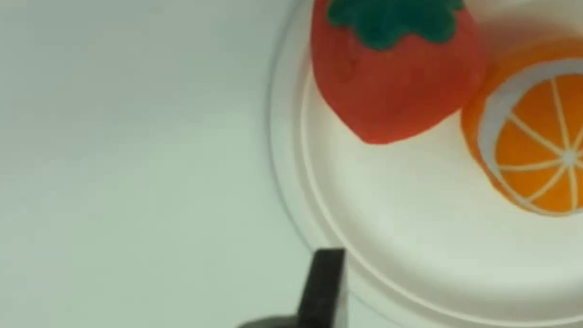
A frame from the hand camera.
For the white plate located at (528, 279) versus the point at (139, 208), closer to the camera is the white plate located at (528, 279).
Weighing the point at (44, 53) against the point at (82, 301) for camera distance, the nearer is the point at (44, 53).
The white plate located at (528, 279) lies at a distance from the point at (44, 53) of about 20.5 centimeters.
